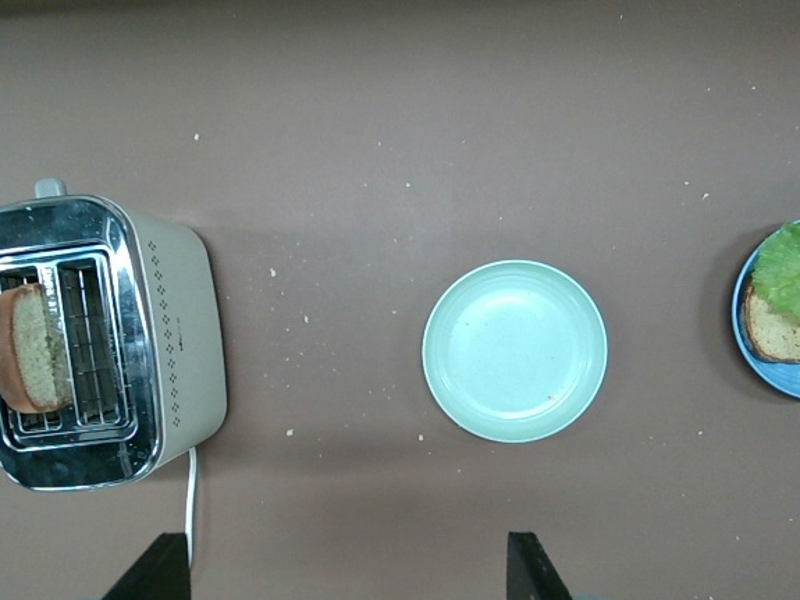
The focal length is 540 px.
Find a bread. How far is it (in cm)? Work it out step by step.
Pixel: (28, 355)
Edges: (17, 289), (38, 412)
Size in the image = sqrt((38 - 17)**2 + (412 - 289)**2) = 125 px
Physical size ~ 9.9 cm
Distance = focal length * physical size / size in the image = 540 * 9.9 / 125 = 42.8 cm
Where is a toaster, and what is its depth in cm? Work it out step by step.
Pixel: (124, 277)
Edges: (75, 194), (119, 483)
Size in the image = sqrt((119 - 75)**2 + (483 - 194)**2) = 292 px
Physical size ~ 24.3 cm
Distance = focal length * physical size / size in the image = 540 * 24.3 / 292 = 44.9 cm
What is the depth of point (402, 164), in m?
0.599
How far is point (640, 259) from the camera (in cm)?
59.1
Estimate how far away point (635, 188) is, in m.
0.586
